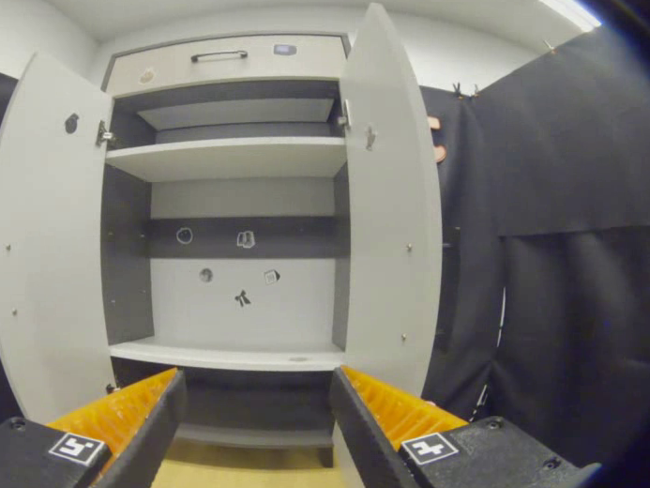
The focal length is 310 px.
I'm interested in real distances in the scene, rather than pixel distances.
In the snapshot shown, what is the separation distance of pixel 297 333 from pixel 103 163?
0.667 meters

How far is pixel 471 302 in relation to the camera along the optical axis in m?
1.085

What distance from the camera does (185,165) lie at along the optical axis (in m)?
0.597

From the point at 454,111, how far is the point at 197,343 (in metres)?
1.402

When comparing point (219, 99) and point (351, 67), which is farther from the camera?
point (219, 99)

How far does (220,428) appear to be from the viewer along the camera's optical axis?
49.3cm

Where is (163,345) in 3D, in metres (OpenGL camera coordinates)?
(-0.350, -0.261, -0.563)

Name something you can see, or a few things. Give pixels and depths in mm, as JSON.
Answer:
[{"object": "open shoe cabinet", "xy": [233, 193], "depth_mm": 766}]

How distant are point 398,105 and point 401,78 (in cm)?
3.6

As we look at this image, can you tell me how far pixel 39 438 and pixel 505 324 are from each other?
136.4 cm

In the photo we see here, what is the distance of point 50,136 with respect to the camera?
282 millimetres

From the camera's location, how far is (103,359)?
410 mm

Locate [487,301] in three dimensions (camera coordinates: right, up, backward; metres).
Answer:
(0.683, -0.249, -1.085)

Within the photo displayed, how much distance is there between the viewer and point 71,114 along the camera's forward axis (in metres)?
0.327

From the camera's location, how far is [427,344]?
249 mm

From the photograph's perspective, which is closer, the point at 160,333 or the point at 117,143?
the point at 117,143

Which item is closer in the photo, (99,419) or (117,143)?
(99,419)

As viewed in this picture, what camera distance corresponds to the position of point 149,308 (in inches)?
27.35
